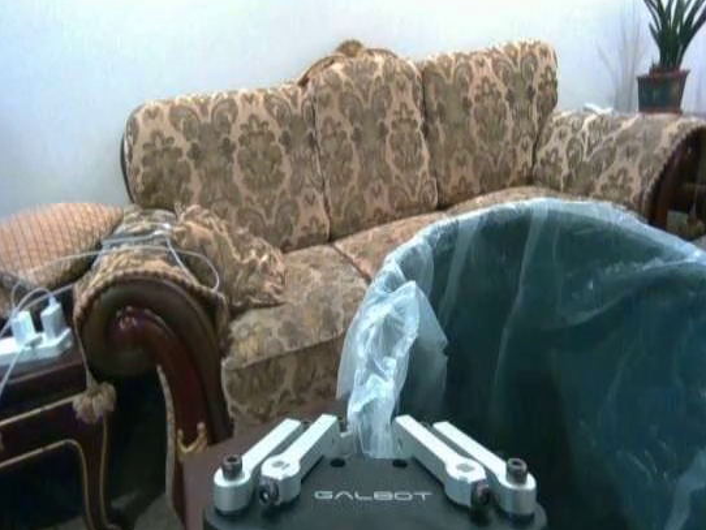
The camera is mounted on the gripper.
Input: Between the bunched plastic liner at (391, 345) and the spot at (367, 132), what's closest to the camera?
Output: bunched plastic liner at (391, 345)
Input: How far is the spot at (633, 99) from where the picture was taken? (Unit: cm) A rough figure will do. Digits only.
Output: 296
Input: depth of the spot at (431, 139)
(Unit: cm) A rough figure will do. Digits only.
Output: 205
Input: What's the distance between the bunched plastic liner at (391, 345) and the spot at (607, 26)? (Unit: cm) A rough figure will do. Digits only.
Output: 321
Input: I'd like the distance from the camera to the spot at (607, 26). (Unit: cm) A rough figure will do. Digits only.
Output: 274
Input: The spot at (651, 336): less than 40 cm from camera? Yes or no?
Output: Yes.
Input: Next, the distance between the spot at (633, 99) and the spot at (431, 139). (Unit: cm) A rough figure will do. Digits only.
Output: 183
